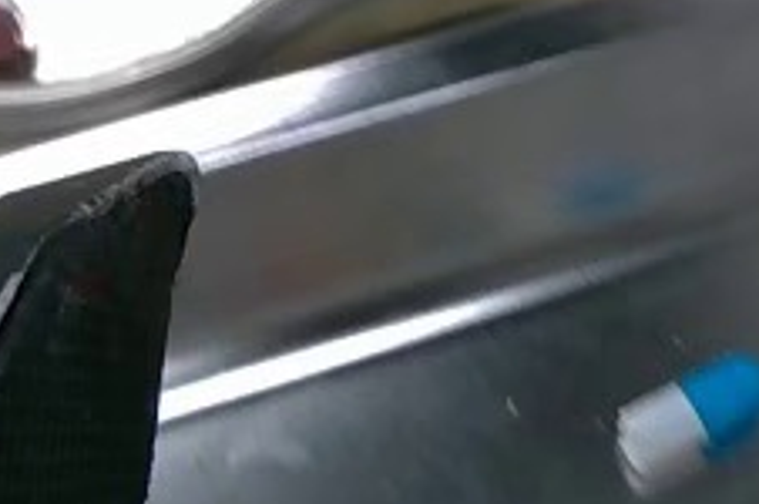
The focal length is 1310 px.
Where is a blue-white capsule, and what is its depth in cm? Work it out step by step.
Location: (696, 418)
Endpoints: (676, 382), (716, 460)
Size in pixels = sqrt((716 - 676)^2 + (460 - 382)^2) = 88 px
Real size: about 1.0 cm
Depth = focal length * real size / size in pixels = 1310 * 1.0 / 88 = 14.9 cm
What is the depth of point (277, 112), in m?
0.163
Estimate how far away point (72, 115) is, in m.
0.166
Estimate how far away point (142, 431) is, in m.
0.088
